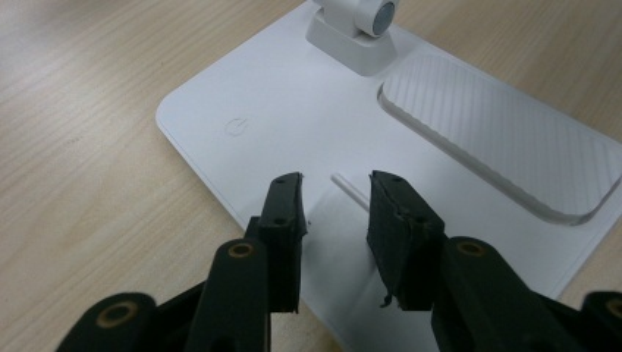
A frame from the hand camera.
Which is nearest the camera out of the point at (18,77) and the point at (255,96)?
(a) the point at (255,96) (b) the point at (18,77)
(a)
Which is nearest the camera out of the point at (22,203) and the point at (465,47)?
(a) the point at (465,47) (b) the point at (22,203)
(b)
Which is nearest the camera out of the point at (377,106) and the point at (143,118)?
(a) the point at (143,118) (b) the point at (377,106)
(b)
How far away does the point at (322,122) sit from the point where this was shot?
(a) 9 inches (b) 5 inches
(b)
